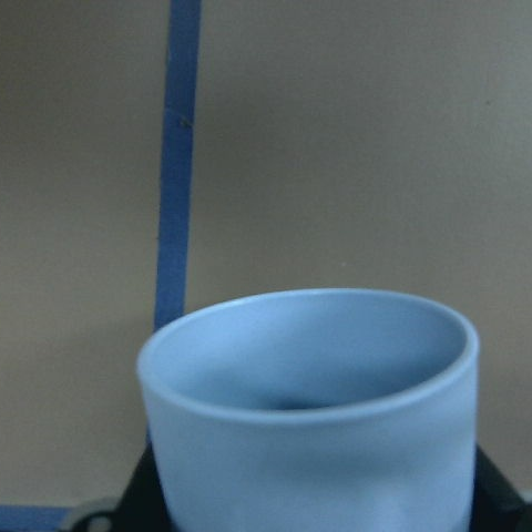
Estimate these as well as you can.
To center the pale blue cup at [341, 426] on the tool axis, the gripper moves 0.4 centimetres right and 3.0 centimetres up.
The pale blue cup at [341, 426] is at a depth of 10.7 centimetres.
